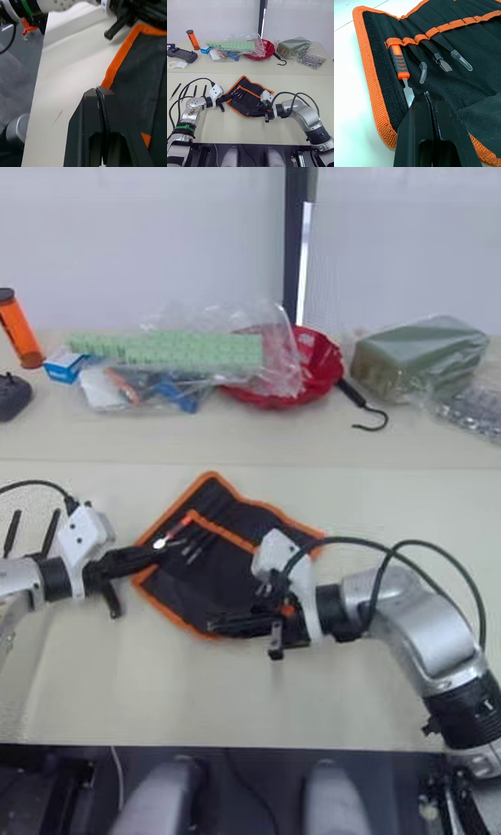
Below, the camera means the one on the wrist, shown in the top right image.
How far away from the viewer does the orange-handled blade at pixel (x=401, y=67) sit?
12 centimeters
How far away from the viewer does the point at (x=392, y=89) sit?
10 centimeters
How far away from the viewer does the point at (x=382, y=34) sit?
15 centimeters
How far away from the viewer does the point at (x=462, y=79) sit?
12 centimeters
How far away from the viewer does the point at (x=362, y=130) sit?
9 centimeters
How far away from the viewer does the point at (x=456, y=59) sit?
13 centimeters
